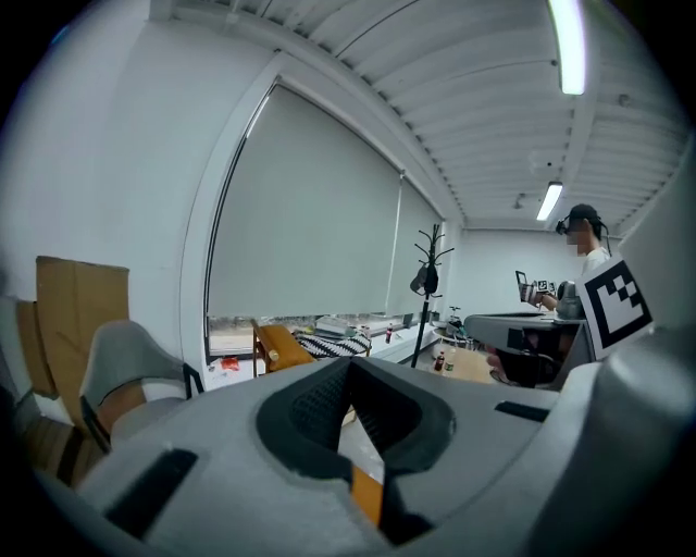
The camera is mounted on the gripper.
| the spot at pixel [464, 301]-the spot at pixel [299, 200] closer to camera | the spot at pixel [299, 200] |
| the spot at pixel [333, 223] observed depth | 1.31 meters |
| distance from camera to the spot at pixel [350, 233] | 1.45 meters |
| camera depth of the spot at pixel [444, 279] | 3.08 meters |
